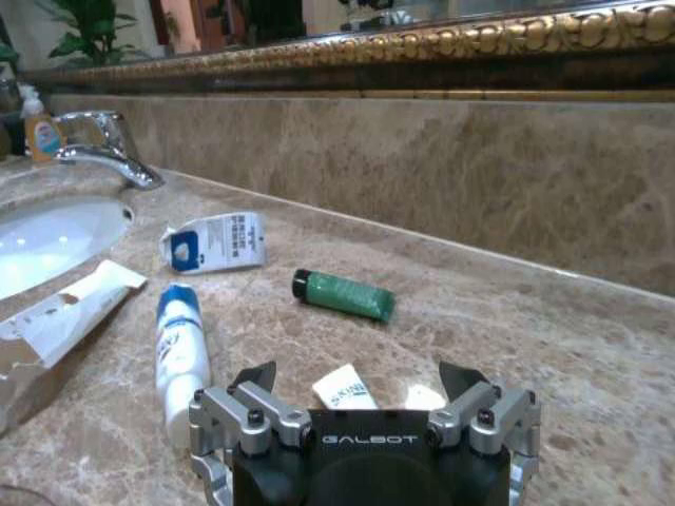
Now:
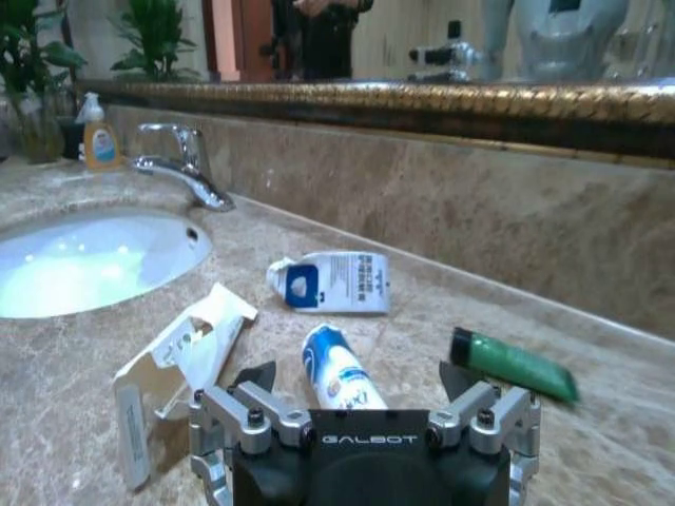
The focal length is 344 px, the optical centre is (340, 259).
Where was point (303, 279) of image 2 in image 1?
[185, 245]
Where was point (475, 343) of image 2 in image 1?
[311, 280]
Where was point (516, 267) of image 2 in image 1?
[385, 205]
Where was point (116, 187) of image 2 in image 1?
[57, 178]
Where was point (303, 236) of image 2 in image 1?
[217, 203]
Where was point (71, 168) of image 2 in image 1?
[19, 164]
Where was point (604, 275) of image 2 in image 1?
[449, 203]
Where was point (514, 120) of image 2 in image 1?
[363, 68]
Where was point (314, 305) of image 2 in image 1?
[196, 266]
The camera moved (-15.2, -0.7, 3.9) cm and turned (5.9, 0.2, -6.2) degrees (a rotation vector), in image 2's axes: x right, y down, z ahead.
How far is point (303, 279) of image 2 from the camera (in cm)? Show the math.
Same point in image 1: (185, 245)
Lens distortion: small
Without the rotation = (185, 245) rotated by (-5.9, -0.2, 6.2) degrees = (184, 264)
Shift in x = 184 − 303 = -119 px
Pixels from centre = 184 − 340 = -156 px
Depth = (focal length × move right − pixels from centre × move ahead) ÷ shift = (344 × (-15.2) − (-156) × 3.9) ÷ (-119) = (-5228.8 − (-608.4)) ÷ (-119) = -4620.4 ÷ (-119) = 38.8 cm
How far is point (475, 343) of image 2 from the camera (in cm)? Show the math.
Same point in image 1: (311, 280)
Lens distortion: small, but non-square pixels can throw off triangulation
Depth by eye ≈ 29.8 cm
